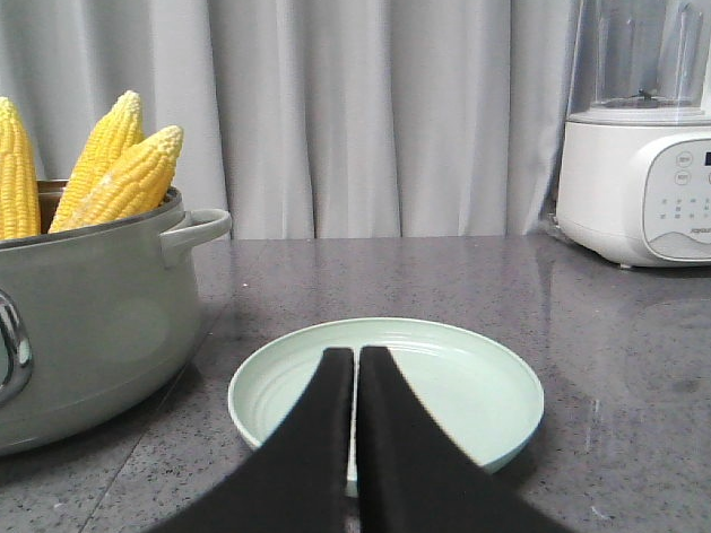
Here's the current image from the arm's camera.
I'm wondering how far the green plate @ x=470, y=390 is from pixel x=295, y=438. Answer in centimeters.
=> 32.4 cm or so.
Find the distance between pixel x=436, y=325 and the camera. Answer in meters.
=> It's roughly 0.450 m from the lens.
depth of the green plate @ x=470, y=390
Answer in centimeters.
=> Maybe 38.7 cm.
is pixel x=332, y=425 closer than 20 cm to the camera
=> Yes.
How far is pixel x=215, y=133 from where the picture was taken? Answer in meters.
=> Maybe 0.784 m.
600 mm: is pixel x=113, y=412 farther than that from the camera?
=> No.
